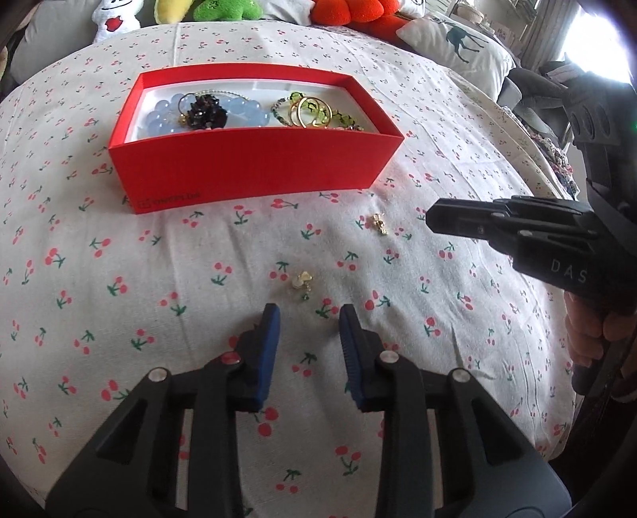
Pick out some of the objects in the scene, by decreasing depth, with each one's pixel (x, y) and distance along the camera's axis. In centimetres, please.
- gold earring: [378, 223]; 16.7 cm
- gold earring: [302, 280]; 13.1 cm
- black beaded jewelry: [206, 112]; 11.8 cm
- red box: [170, 171]; 11.0 cm

